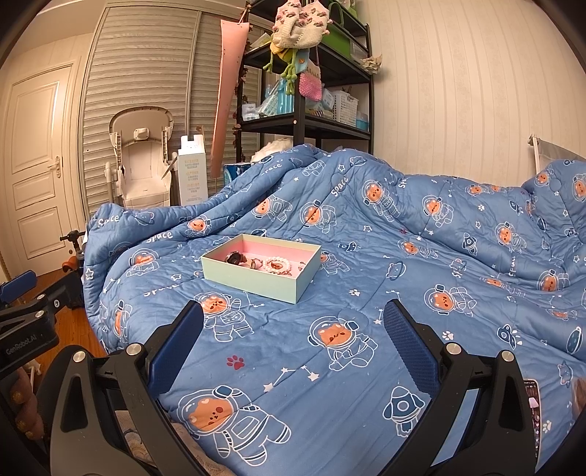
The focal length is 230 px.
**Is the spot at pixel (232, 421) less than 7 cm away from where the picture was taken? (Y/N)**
N

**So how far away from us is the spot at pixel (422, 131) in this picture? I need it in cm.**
Approximately 116.2 cm

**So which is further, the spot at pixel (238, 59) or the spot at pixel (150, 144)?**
The spot at pixel (150, 144)

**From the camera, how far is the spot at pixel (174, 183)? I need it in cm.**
Approximately 137.9 cm

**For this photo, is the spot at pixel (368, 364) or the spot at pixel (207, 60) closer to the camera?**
The spot at pixel (368, 364)

